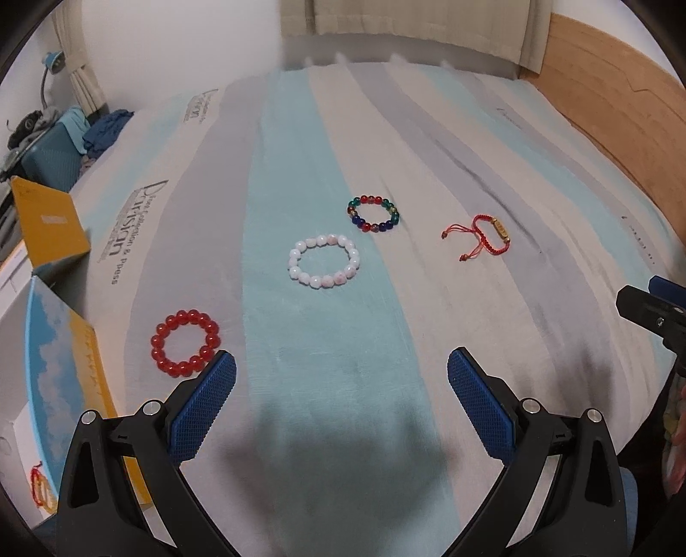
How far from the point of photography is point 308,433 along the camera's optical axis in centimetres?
17.9

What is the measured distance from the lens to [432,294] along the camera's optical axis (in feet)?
0.80

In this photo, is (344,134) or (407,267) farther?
(344,134)

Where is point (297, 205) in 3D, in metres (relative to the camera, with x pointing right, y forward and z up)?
(-0.057, 0.328, 0.098)

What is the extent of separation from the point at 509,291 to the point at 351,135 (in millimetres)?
397

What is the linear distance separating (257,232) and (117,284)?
0.21m

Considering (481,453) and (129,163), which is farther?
(129,163)

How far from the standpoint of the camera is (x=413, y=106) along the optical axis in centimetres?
56.9

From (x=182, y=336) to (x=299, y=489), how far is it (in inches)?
6.91

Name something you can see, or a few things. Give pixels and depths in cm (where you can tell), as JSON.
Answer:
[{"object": "red bead bracelet", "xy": [185, 344]}, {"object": "white bead bracelet", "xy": [324, 267]}, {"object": "multicoloured bead bracelet", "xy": [373, 213]}, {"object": "open box", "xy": [64, 377]}, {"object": "striped bedspread", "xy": [326, 129], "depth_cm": 47.5}, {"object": "red cord bracelet", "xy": [487, 237]}]

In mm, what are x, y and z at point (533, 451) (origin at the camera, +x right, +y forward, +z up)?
(50, 43, -44)

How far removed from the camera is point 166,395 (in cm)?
18.7

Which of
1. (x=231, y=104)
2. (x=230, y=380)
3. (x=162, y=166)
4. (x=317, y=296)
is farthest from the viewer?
(x=231, y=104)

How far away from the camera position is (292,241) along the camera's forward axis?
0.29 metres

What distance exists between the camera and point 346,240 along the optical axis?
0.901 ft

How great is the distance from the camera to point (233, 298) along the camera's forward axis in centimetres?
24.6

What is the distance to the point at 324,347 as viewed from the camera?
219mm

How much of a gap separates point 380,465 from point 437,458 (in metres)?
0.05
